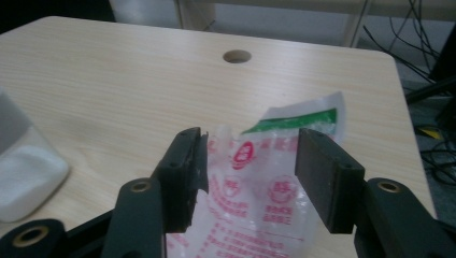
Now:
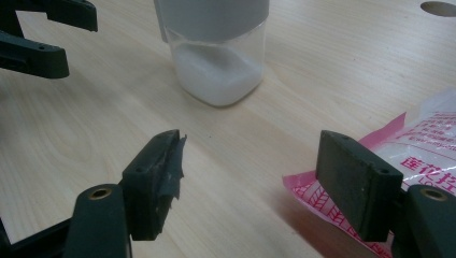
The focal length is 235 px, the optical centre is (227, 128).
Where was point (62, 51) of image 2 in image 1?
out of view
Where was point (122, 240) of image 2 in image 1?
on the gripper
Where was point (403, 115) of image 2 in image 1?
hidden
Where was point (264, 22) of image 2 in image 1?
[22, 138]
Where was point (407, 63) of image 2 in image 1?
[205, 117]
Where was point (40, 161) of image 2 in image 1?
out of view
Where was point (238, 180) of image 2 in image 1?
out of view
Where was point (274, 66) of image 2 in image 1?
[88, 151]
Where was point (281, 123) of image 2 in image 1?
[82, 217]
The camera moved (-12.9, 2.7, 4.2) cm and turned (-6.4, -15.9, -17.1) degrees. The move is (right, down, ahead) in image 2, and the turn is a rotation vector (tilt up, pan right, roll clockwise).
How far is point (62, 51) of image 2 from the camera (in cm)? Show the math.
In image 1: out of view, so can't triangulate
Depth by eye ≈ 15.6 cm
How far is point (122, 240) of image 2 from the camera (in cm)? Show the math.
In image 1: it moves with the camera, so can't triangulate
Depth by eye ≈ 4.9 cm
